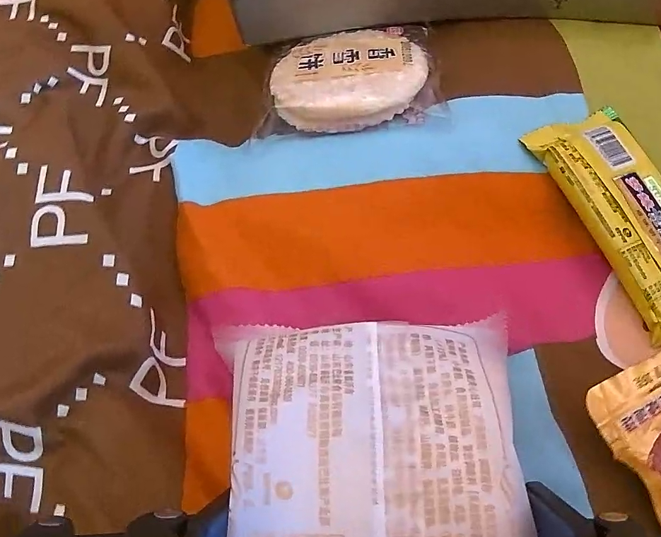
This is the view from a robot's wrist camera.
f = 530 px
**Can you estimate how far point 637,197 is from point 194,390? (in centimeters)**
19.9

**What is the depth value of point 637,197? (in centimeters)**
20.2

**distance camera point 142,291
(in centimeters)**
18.6

**Which is closer to where the photo was taken from, point 58,379 or point 587,341?**
point 58,379

**What is the depth value of point 194,390? (in centimeters)**
18.4

**How far is point 58,379 to point 378,212? (in centimeters)**
13.4

**What's the depth of point 378,212 in this frame? (in centimeters)**
20.8

**Estimate the camera's range to point 575,256. (in centimeters)**
20.9

